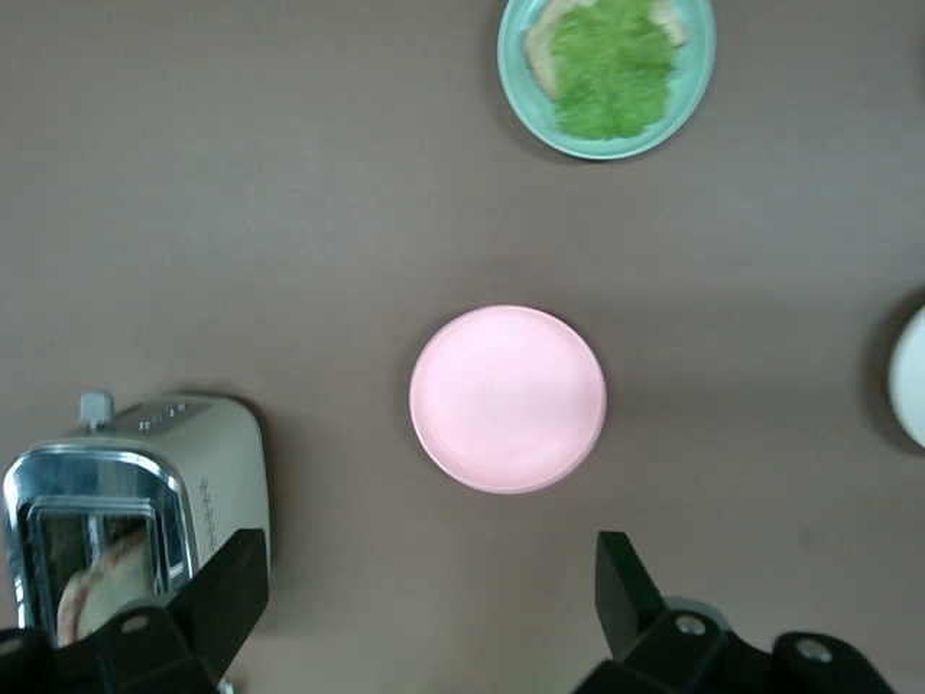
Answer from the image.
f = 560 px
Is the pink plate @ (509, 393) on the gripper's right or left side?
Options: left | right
right
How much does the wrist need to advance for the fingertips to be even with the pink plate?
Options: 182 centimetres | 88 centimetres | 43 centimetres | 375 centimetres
43 centimetres
